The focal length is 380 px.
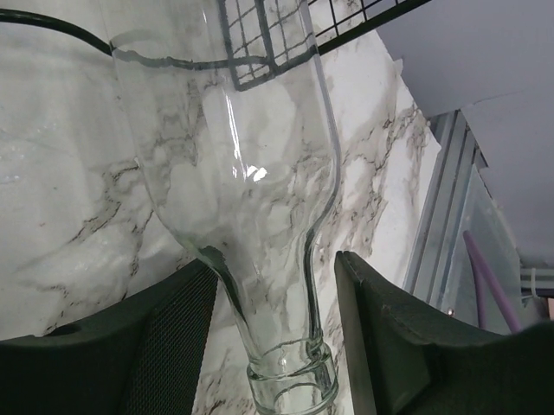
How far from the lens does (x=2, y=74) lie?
122 millimetres

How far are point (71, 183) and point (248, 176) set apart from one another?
0.062 meters

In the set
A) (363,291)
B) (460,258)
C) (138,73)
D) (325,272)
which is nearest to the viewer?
(363,291)

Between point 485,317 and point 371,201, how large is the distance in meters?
0.226

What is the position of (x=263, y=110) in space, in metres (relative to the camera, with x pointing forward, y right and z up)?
(0.135, -0.005, 0.035)

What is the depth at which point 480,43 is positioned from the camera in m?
0.316

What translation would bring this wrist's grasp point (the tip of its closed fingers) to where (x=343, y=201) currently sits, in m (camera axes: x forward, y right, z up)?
(0.092, 0.043, 0.025)

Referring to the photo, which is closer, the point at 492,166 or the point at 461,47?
the point at 461,47

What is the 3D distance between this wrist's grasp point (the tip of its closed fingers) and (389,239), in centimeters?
15.2

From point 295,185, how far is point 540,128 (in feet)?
1.133

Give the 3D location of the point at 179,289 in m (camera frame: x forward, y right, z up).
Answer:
(0.102, -0.026, -0.022)

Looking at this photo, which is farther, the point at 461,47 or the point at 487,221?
the point at 487,221

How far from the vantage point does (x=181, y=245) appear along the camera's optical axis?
15.9cm

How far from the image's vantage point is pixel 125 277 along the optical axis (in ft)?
0.466

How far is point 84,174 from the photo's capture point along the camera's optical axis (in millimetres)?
136

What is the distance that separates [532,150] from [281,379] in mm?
391

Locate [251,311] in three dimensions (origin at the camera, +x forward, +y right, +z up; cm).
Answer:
(12.1, -0.8, -3.4)

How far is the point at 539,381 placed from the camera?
3.3 centimetres

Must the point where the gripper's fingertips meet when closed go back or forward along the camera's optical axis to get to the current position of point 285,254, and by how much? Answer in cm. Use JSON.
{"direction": "back", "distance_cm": 2.4}

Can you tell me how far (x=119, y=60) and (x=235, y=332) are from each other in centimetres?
12.4

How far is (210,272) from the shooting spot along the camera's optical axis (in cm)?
13.3

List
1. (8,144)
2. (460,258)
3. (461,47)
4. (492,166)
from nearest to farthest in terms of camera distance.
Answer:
1. (8,144)
2. (461,47)
3. (460,258)
4. (492,166)

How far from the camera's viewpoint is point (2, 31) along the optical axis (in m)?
0.123

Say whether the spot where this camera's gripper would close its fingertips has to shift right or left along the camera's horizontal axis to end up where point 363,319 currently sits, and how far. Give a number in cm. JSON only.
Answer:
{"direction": "right", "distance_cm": 2.2}

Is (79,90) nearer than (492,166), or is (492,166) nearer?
(79,90)

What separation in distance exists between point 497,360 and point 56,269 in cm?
13.1

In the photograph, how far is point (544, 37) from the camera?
29.1cm
